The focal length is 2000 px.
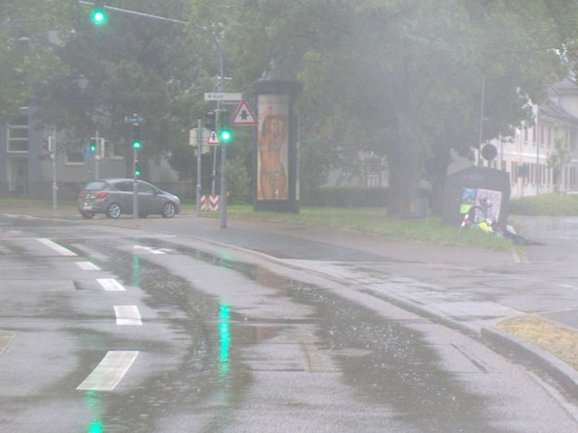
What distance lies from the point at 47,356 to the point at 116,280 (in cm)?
1136

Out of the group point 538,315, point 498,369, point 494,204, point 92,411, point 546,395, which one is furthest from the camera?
point 494,204

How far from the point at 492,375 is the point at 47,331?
16.7 ft

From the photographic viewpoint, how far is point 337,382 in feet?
47.1

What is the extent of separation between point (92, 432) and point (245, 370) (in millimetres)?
43612

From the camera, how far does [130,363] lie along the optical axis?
15.5 m

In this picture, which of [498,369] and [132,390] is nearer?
[132,390]

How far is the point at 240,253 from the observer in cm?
5496

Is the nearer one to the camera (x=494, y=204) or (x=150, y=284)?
(x=150, y=284)

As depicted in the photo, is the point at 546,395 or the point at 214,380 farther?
the point at 214,380

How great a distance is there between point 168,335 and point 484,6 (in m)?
33.0

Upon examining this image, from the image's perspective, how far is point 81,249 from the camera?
38.0 m

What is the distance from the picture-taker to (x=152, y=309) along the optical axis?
21262 mm

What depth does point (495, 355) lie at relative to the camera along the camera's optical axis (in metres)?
16.6

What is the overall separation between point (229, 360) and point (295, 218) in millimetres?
4455

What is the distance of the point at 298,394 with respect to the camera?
1350 cm

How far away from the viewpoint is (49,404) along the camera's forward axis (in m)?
12.8

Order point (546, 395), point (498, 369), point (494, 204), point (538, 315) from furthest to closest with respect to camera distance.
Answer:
point (494, 204) > point (538, 315) > point (498, 369) > point (546, 395)

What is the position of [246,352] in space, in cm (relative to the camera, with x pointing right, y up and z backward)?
(-118, -370, -5503)

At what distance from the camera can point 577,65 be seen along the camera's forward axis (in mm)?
60108

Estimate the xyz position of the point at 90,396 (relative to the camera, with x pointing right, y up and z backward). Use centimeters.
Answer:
(-130, -117, -1312)

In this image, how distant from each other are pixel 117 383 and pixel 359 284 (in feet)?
41.7

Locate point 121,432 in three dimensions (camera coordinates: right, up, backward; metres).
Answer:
(-0.96, -1.23, -11.53)
